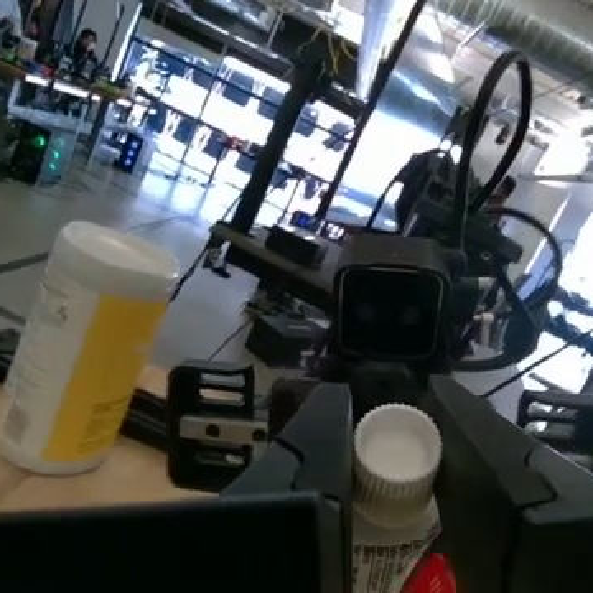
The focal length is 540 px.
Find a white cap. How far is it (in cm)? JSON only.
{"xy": [397, 435], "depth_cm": 8.8}
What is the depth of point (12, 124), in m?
4.220
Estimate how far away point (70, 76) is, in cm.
444.6
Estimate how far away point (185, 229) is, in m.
4.843
